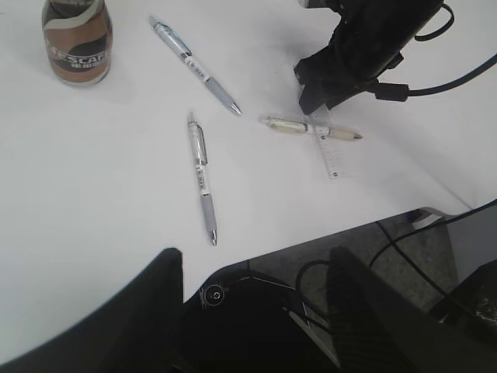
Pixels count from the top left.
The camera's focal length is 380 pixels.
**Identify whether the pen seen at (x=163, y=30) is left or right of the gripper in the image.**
left

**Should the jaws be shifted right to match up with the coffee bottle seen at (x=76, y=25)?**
No

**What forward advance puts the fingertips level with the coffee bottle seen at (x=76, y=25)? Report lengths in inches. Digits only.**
8.7

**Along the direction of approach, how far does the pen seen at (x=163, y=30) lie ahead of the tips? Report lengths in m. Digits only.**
0.364

